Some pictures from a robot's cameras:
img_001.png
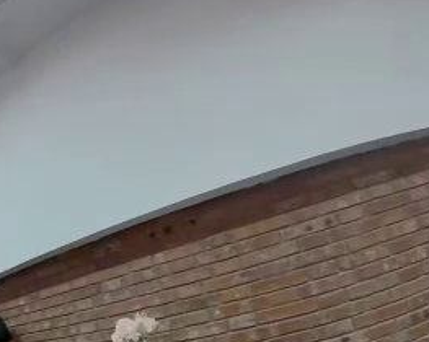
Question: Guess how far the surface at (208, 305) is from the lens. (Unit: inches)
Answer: 36.6

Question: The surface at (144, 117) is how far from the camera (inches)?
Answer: 47.2

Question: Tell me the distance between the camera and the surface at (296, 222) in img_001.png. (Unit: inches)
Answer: 41.1

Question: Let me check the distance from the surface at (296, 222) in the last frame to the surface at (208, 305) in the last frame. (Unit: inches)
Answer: 20.1

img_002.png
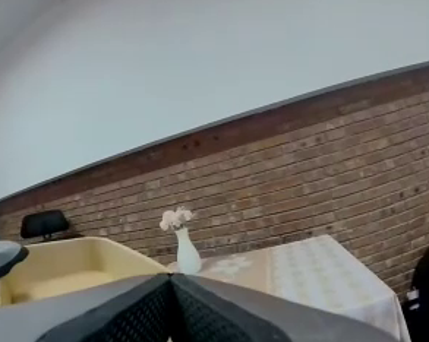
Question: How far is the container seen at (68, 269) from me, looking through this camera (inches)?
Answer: 7.6

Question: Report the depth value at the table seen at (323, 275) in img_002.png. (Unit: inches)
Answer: 25.8

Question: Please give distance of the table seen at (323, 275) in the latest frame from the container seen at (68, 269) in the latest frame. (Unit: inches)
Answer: 28.2

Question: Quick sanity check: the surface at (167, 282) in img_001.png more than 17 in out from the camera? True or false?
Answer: True

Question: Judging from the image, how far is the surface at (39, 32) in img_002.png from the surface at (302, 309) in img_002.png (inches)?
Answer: 103.2

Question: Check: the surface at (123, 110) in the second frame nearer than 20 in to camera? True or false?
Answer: False

